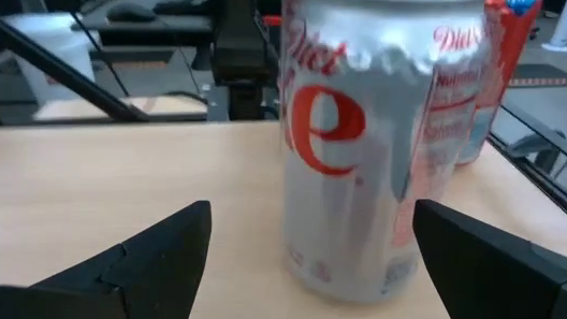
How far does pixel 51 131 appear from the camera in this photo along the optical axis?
10.42 inches

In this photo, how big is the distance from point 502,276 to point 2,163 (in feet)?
0.92

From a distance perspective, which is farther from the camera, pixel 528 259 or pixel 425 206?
pixel 425 206

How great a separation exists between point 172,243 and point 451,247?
0.07 metres

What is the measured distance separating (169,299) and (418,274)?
130 millimetres

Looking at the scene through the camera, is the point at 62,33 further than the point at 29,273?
Yes

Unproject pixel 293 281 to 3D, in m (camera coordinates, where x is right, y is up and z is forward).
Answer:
(0.005, -0.057, 0.164)

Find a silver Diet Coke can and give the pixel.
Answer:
[378,140]

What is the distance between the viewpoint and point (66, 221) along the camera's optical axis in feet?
0.62

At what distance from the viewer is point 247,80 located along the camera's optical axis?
1.579ft

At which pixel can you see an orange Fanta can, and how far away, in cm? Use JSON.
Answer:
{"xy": [511, 32], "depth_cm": 17.6}

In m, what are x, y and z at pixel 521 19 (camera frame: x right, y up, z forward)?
(0.122, 0.071, 0.174)

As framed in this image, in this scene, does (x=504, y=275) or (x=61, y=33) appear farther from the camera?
(x=61, y=33)

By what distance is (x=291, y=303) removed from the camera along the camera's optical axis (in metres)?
0.15

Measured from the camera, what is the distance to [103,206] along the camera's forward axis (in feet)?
0.66

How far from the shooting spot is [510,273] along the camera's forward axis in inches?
2.65

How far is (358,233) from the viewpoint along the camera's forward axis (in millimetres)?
126

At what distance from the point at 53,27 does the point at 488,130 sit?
2314 mm

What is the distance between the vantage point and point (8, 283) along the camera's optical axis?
158 mm
